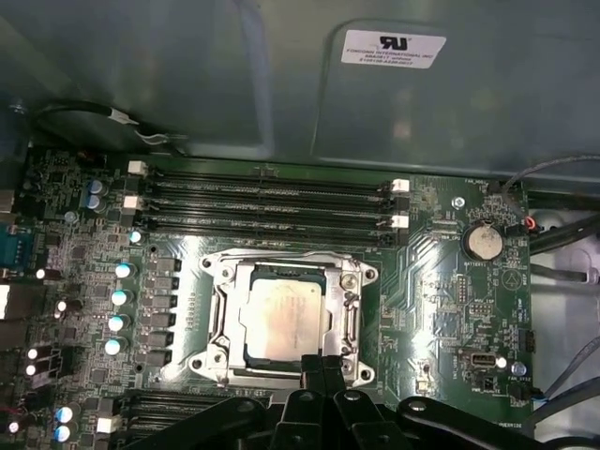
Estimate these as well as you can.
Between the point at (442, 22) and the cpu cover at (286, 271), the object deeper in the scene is the cpu cover at (286, 271).
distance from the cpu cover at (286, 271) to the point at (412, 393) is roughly 10cm
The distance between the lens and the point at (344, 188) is 22cm.
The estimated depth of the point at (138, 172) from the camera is 21cm.
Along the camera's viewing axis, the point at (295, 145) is 20cm out.
